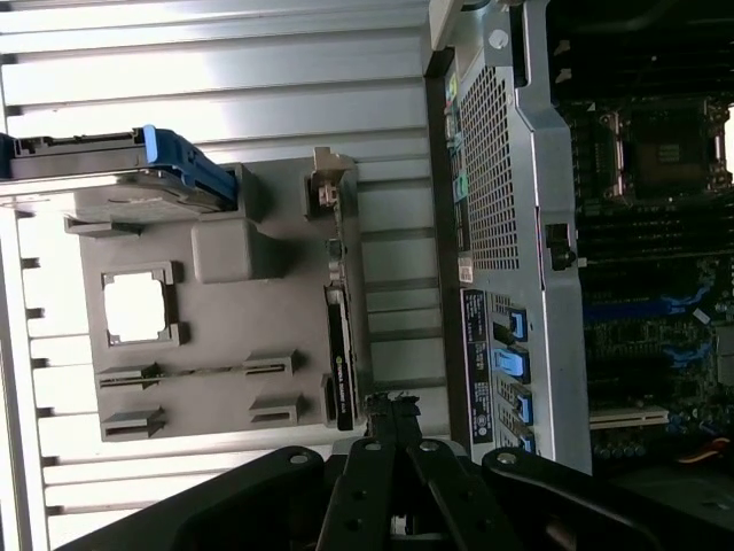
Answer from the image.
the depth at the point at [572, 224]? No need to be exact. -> I'd say 0.19 m.
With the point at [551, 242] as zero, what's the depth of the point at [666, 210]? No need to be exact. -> Roughly 0.15 m farther from the camera.
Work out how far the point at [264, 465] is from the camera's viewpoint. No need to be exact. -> I'd say 0.10 m.
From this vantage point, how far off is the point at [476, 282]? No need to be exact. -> The camera is 0.30 m from the point at [476, 282].
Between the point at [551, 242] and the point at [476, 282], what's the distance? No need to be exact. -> They're about 0.11 m apart.
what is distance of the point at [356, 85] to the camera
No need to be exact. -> 0.35 m.
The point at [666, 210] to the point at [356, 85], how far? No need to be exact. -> I'd say 0.26 m.
